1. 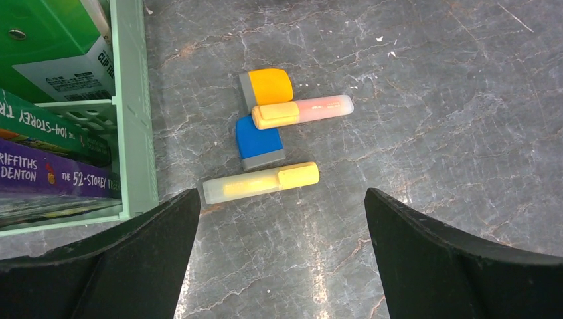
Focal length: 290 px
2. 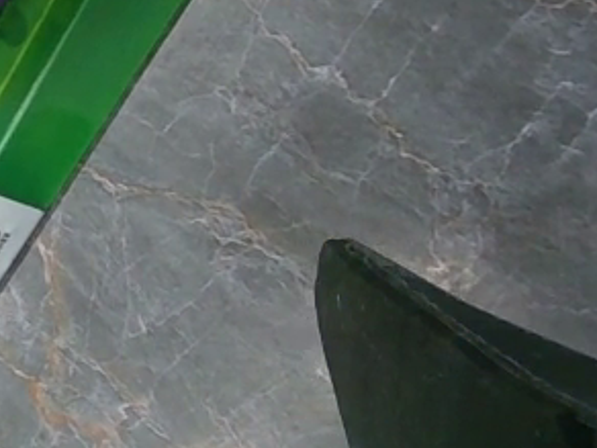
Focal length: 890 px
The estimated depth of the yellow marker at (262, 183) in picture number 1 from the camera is 286 millimeters.
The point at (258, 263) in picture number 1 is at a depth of 288 millimeters.
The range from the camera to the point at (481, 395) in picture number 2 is 98 millimeters.
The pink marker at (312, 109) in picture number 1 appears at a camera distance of 297 millimeters.
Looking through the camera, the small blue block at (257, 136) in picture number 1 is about 284 millimeters away.
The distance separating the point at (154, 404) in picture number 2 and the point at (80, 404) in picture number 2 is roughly 22 millimeters.
